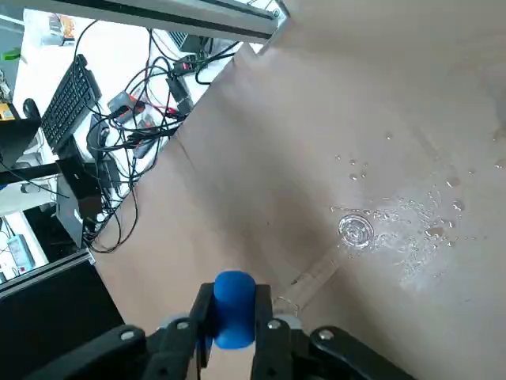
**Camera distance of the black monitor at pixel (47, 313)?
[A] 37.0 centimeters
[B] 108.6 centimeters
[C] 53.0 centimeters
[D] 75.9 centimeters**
[B] 108.6 centimeters

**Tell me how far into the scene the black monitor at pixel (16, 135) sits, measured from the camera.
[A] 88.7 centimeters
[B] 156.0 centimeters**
[A] 88.7 centimeters

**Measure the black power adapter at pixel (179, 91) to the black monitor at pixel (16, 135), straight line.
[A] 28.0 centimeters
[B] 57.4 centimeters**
[B] 57.4 centimeters

